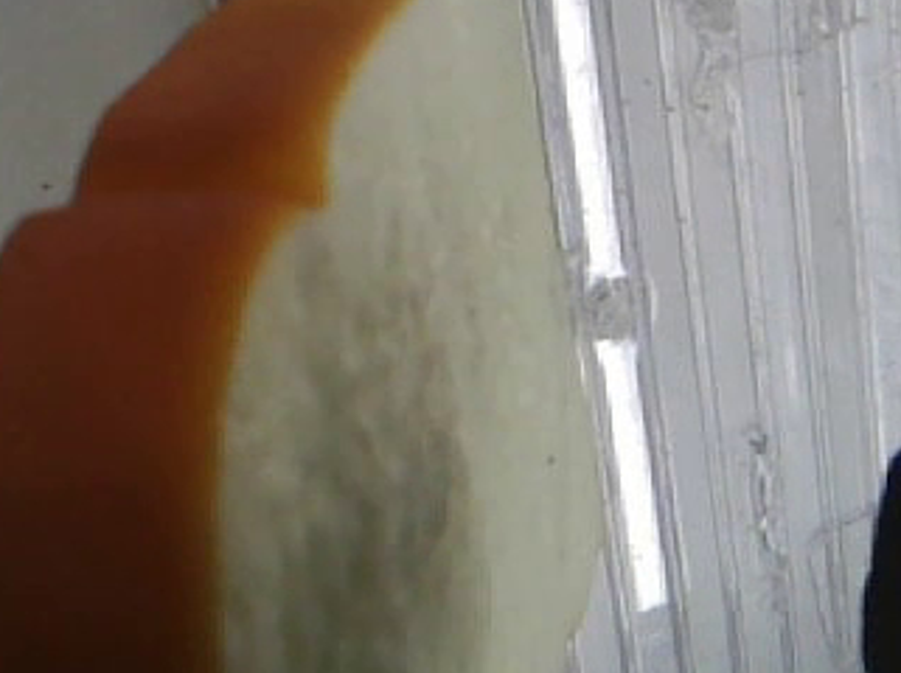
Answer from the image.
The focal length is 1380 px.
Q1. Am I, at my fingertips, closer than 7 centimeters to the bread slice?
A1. yep

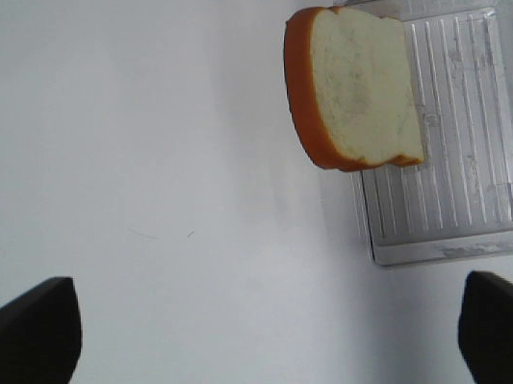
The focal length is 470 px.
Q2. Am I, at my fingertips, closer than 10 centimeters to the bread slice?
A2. nope

